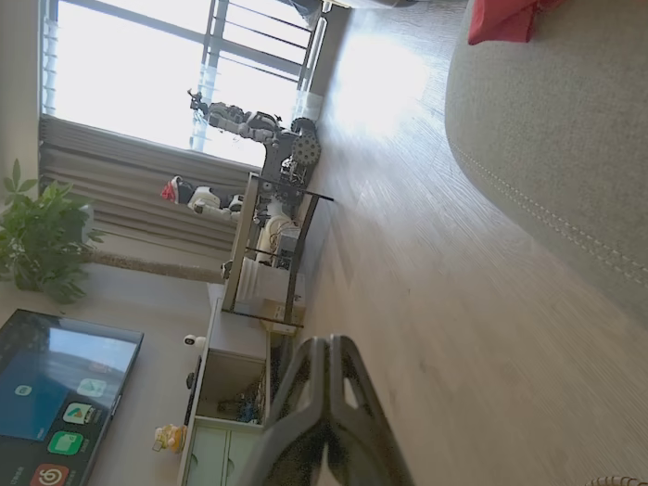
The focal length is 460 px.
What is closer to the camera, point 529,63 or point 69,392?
point 529,63

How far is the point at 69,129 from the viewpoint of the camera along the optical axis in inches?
140.19

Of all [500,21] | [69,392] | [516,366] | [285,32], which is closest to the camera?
[500,21]

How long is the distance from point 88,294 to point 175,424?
1203 mm

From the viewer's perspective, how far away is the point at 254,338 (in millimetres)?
2411

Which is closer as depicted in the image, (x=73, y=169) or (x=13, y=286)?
(x=13, y=286)

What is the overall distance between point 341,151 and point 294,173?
0.946 m

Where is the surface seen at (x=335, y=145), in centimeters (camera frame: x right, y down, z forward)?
(6.4, -56.0, 270.2)

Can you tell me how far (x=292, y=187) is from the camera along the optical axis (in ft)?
10.980

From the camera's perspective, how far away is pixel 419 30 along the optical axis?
160.9 centimetres

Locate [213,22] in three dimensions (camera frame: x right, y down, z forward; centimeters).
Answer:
(-80.7, -160.7, 347.4)

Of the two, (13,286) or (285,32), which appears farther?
(285,32)

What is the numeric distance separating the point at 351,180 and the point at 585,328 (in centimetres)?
155.1

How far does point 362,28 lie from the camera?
8.586 feet

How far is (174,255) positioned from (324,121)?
1.468 meters

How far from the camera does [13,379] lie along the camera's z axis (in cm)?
216.5

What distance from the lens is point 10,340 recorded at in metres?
2.374

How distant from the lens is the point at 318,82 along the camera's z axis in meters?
3.464

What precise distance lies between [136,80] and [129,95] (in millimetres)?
126

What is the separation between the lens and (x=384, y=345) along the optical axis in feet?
4.291

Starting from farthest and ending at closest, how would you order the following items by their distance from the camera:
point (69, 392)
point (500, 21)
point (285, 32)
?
point (285, 32), point (69, 392), point (500, 21)

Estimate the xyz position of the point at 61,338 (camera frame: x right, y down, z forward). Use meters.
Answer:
(-1.427, 0.523, 2.468)

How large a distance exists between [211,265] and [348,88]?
57.95 inches
